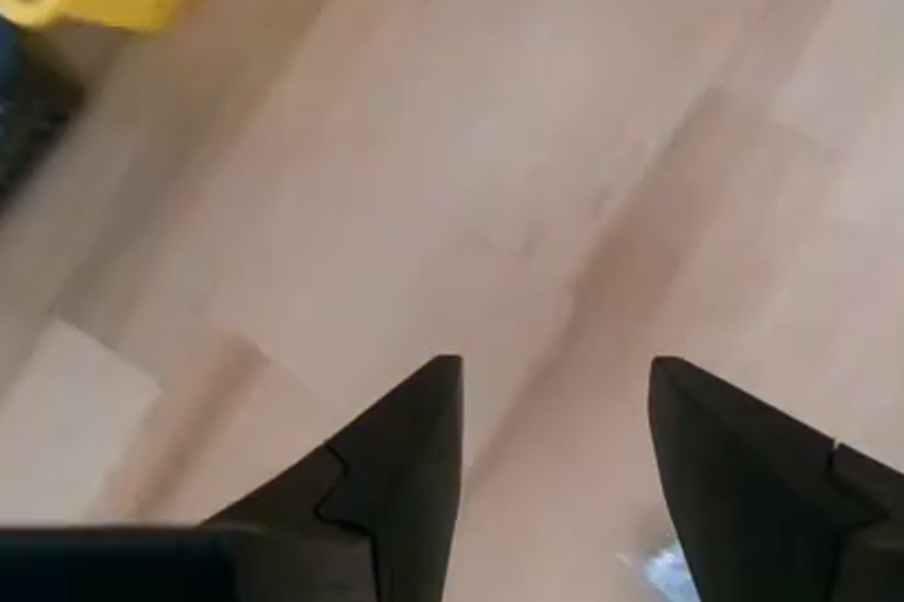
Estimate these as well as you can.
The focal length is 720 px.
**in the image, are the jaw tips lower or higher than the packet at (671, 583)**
higher

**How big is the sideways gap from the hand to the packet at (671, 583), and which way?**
41 mm right

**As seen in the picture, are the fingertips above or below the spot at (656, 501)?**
above

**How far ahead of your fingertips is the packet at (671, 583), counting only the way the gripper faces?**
67 mm

